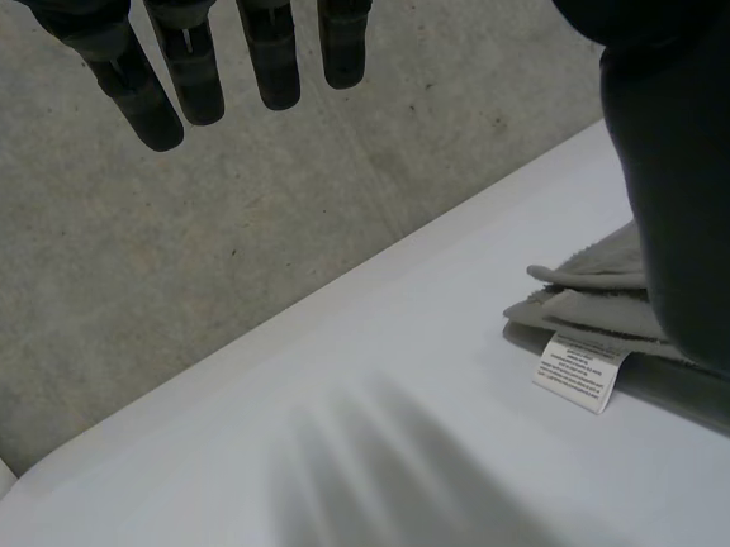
Query: Is the surface at (181, 284) or the surface at (492, 386) the nearer one?
Result: the surface at (492, 386)
Query: is the surface at (283, 138) nearer to camera compared to the surface at (181, 437)
Result: nope
Query: How far is the surface at (181, 437) to the surface at (181, 284)?
Result: ~23.3 cm
Query: What's the range from the camera to the surface at (76, 101)?
Result: ~56.6 cm
